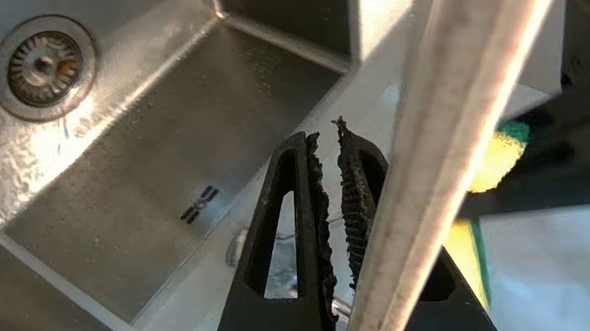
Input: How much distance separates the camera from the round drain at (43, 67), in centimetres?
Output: 50 centimetres
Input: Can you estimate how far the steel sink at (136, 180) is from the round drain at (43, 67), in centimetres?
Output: 15 centimetres
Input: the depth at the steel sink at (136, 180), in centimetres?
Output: 55 centimetres
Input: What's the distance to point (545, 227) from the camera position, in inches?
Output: 23 inches
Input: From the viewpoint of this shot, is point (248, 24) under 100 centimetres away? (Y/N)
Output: Y
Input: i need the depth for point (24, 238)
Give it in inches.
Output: 21 inches
